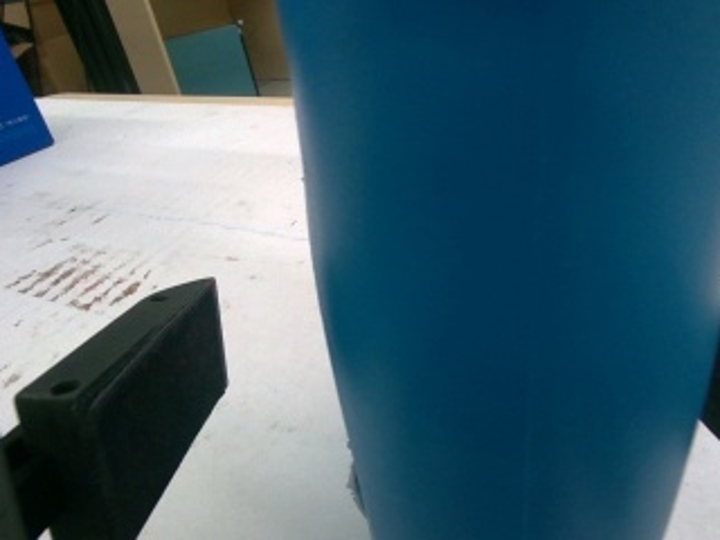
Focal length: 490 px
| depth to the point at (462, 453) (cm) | 4.1 |
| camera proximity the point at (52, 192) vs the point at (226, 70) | point at (52, 192) |
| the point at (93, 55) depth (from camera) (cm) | 120.3 |
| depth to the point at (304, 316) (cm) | 19.8 |
